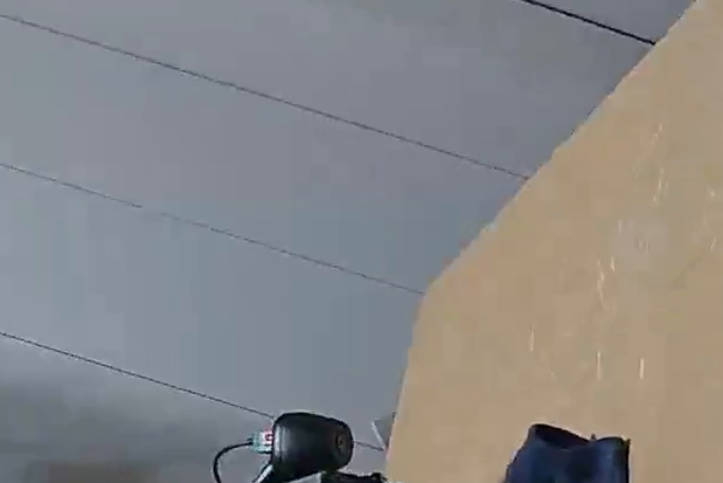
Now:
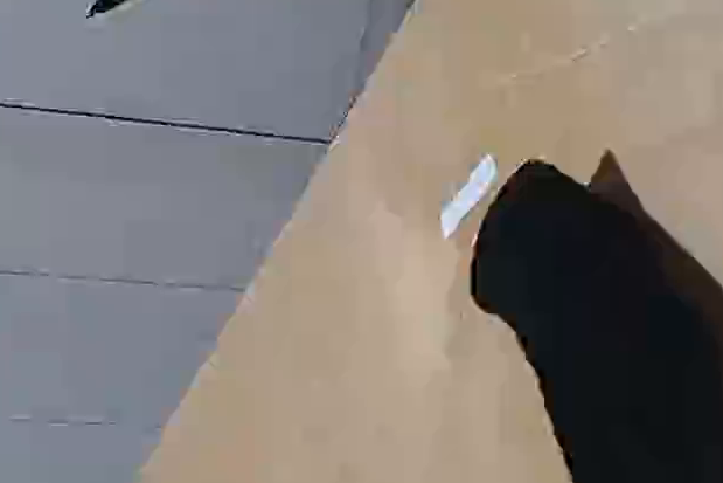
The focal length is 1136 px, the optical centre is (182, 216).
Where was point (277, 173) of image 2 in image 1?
[611, 71]
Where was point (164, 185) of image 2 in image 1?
[491, 56]
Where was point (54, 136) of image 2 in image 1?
out of view
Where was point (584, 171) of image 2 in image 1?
out of view
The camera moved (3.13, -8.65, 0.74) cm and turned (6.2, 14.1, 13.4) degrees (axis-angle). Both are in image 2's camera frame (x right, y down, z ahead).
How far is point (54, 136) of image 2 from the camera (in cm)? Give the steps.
In image 1: out of view, so can't triangulate
Depth by eye ≈ 264.8 cm
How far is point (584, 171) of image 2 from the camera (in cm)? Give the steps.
In image 1: out of view, so can't triangulate
Depth by eye ≈ 34.1 cm
